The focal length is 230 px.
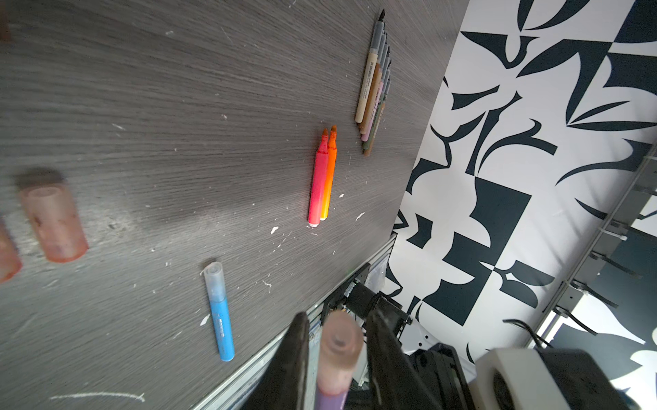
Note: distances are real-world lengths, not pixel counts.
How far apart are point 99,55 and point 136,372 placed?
21.8cm

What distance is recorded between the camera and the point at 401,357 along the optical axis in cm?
7.0

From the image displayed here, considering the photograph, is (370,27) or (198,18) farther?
(370,27)

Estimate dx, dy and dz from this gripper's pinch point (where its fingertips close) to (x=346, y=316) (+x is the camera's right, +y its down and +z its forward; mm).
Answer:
(4, -12, -17)

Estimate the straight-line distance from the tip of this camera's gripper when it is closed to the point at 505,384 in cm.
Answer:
8.3

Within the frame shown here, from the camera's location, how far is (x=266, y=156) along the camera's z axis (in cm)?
21.7

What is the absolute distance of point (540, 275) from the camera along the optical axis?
0.589 m

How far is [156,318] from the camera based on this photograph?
18.5 centimetres

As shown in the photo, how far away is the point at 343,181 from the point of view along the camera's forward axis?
35.7cm

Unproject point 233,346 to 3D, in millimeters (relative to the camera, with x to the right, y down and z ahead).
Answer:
(-123, 173, 282)

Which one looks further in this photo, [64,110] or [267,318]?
[267,318]

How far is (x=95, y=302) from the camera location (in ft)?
0.482

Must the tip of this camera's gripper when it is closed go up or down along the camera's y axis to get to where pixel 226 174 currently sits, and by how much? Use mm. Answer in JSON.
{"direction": "up", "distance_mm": 68}

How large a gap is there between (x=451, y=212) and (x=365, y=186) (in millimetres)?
390

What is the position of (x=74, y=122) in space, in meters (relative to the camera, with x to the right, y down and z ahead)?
(-0.128, -0.035, 0.113)

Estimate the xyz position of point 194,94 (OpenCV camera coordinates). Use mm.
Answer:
(-92, -63, 150)

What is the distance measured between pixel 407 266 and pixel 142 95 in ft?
2.629

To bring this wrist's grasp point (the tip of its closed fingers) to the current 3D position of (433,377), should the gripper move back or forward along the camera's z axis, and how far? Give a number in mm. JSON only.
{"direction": "forward", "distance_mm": 63}

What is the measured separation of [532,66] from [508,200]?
307mm

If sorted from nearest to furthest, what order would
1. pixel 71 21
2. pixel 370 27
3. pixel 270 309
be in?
pixel 71 21
pixel 370 27
pixel 270 309

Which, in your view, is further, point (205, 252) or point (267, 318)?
point (267, 318)

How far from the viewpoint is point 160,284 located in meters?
0.177

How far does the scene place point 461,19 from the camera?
21.39 inches

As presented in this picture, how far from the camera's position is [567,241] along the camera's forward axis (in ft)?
1.809

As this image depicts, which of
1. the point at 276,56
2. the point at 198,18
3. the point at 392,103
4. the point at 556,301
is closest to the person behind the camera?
the point at 198,18

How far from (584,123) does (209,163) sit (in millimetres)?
746

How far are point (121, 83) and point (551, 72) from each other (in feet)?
2.522
